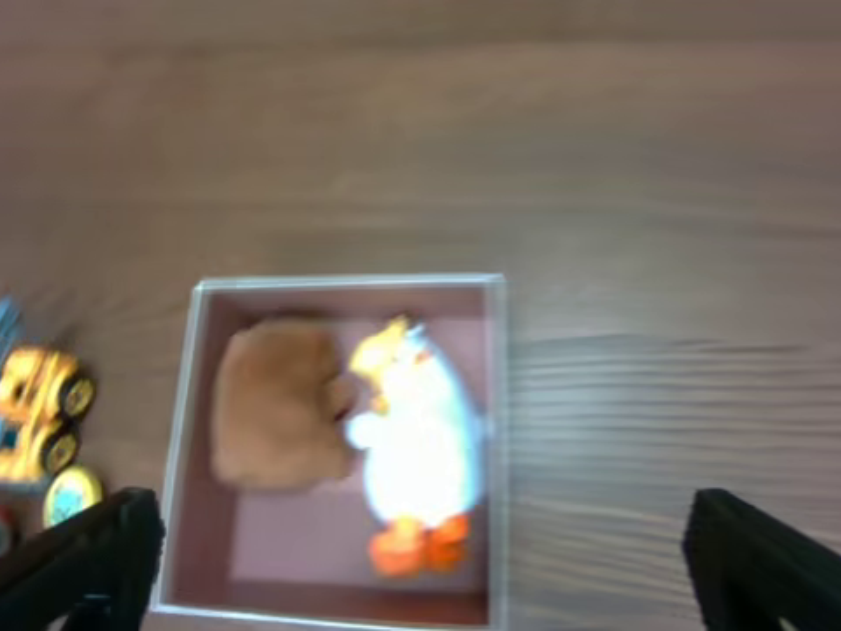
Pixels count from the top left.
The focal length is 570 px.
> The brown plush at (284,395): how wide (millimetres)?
93 millimetres, roughly.
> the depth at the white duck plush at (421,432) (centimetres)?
About 33.0 centimetres from the camera.
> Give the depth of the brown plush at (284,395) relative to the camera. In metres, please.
The camera is 0.340 metres from the brown plush at (284,395).
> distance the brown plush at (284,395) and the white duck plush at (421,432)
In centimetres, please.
That's roughly 8.5 centimetres.
